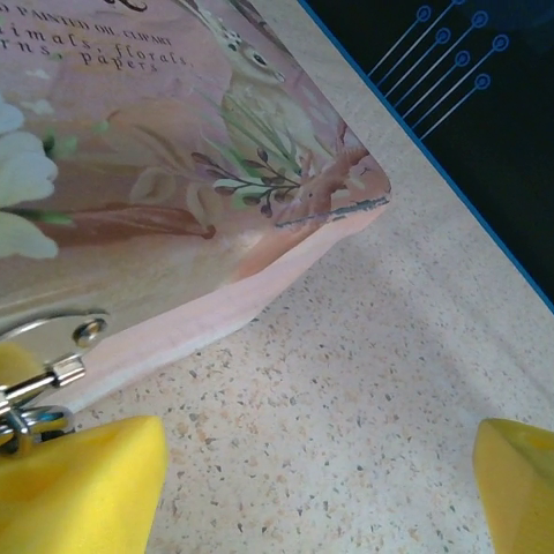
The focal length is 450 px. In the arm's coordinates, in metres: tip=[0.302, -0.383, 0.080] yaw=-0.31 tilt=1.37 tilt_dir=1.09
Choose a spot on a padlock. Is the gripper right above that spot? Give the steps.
Padlock: at (7, 406)
Spot straight below the gripper: (174, 526)
Offset right in the image ≈ -0.055 m
Offset up in the image ≈ -0.013 m (measured in the arm's xy plane; from this camera angle, the point appears above the landing spot)
Image right, in the arm's axes = (cos(yaw), sin(yaw)) = (cos(-0.31), sin(-0.31)) = (0.952, -0.305)
Image up, in the arm's axes = (-sin(yaw), cos(yaw)) = (0.305, 0.952)
Move = offset right * image right + offset up * image up = -0.055 * (0.952, -0.305) + (-0.013) * (0.305, 0.952) = (-0.056, 0.004) m
Target = tip + move = (0.302, -0.383) + (-0.056, 0.004) = (0.246, -0.379) m
Length of the move = sqrt((-0.056)^2 + 0.004^2) = 0.056 m
Lined up (within 0.02 m)? 0.056 >= 0.02, so no
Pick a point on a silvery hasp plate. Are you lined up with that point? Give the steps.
Silvery hasp plate: at (42, 335)
Spot straight below the gripper: (174, 526)
Offset right in the image ≈ -0.055 m
Offset up in the image ≈ -0.008 m (measured in the arm's xy plane; from this camera angle, the point appears above the landing spot)
Image right, in the arm's axes = (cos(yaw), sin(yaw)) = (cos(-0.31), sin(-0.31)) = (0.952, -0.305)
Image up, in the arm's axes = (-sin(yaw), cos(yaw)) = (0.305, 0.952)
Move = offset right * image right + offset up * image up = -0.055 * (0.952, -0.305) + (-0.008) * (0.305, 0.952) = (-0.055, 0.009) m
Target = tip + move = (0.302, -0.383) + (-0.055, 0.009) = (0.247, -0.374) m
Length of the move = sqrt((-0.055)^2 + 0.009^2) = 0.056 m
Lined up (within 0.02 m)? 0.056 >= 0.02, so no
